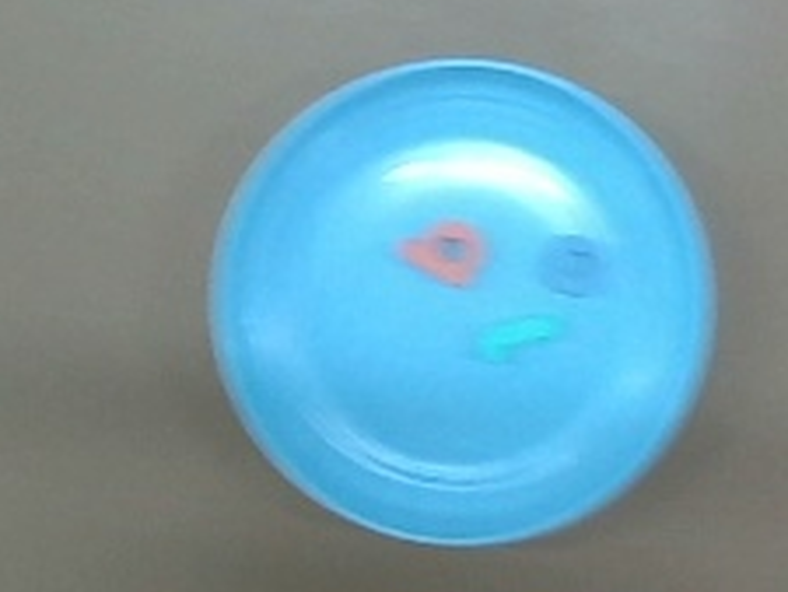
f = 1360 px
Q: How much is the width of the blue plate? I need it in cm.
A: 20.1
Q: What is the depth value of the blue plate? I need it in cm.
A: 56.4
